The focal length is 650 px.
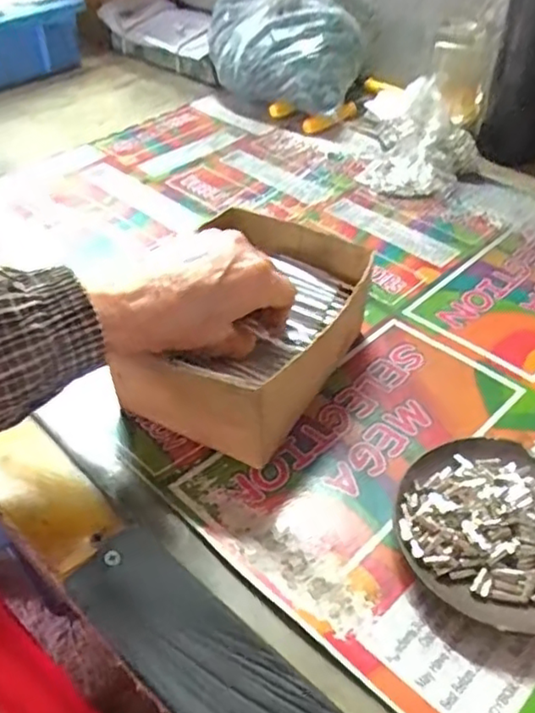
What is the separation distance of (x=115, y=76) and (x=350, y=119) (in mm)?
299

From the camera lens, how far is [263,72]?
695 millimetres

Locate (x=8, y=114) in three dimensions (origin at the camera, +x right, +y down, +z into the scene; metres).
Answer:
(-0.296, -0.274, 0.765)

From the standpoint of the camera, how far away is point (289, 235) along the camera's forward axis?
0.455 metres

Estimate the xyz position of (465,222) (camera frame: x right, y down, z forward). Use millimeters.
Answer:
(172, -116, 580)

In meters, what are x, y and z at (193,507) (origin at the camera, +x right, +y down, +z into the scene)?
(-0.042, 0.086, 0.363)

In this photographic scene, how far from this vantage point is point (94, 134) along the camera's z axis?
2.330ft

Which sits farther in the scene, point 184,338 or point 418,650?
point 184,338

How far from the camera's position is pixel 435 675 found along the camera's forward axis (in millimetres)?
295

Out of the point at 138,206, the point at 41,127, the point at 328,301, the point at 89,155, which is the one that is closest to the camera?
the point at 328,301

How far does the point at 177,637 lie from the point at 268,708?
0.177ft

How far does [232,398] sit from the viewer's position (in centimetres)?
34.7

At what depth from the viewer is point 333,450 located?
39.8 cm

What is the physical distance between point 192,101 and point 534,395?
528 mm

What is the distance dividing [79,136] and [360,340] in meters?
0.432

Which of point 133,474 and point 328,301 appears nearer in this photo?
point 133,474

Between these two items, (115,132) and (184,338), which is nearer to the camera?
(184,338)

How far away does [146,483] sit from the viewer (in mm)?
373

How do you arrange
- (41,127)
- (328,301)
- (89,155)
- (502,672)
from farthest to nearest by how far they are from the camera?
(41,127) > (89,155) > (328,301) > (502,672)

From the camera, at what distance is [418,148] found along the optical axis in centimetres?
60.8

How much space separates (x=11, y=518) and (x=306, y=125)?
50.6cm

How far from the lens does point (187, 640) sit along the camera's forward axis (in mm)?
301

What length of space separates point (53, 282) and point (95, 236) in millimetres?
272
